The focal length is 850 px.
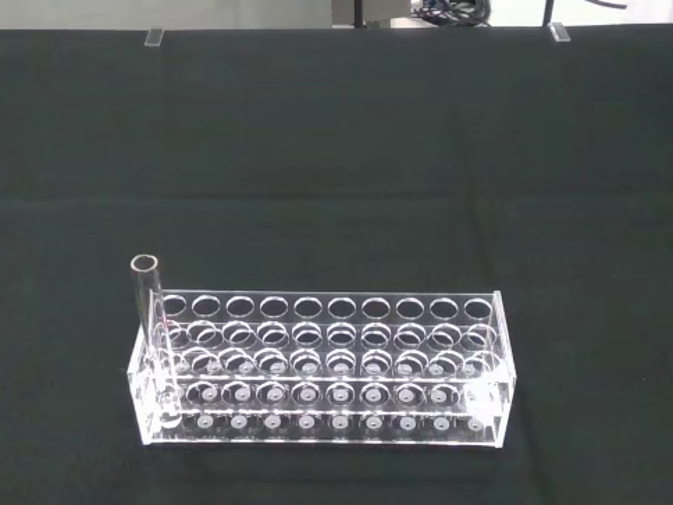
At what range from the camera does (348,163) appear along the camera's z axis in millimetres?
843

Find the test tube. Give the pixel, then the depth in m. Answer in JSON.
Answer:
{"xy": [146, 299], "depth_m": 0.523}

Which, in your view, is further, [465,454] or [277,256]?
[277,256]

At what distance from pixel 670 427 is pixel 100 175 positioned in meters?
0.552

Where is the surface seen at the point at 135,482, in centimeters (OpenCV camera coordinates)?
(-13.4, 15.3, 57.5)

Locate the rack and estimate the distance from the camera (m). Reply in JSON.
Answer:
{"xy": [324, 369], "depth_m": 0.593}

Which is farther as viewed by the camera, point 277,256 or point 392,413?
point 277,256

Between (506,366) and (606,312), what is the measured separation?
0.171 m

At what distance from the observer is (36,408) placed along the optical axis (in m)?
0.620

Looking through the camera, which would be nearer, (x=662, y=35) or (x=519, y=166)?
(x=519, y=166)

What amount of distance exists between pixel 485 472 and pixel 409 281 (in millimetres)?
189

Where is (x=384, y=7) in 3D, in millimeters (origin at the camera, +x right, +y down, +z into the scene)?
(128, -654, 2252)

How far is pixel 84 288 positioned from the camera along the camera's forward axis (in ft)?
2.336

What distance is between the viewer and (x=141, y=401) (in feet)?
1.866

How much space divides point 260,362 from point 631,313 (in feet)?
1.018

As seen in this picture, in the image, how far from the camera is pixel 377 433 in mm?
597

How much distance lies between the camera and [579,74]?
971mm

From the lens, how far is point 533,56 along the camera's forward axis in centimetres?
100.1

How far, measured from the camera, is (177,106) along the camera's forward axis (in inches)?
36.31
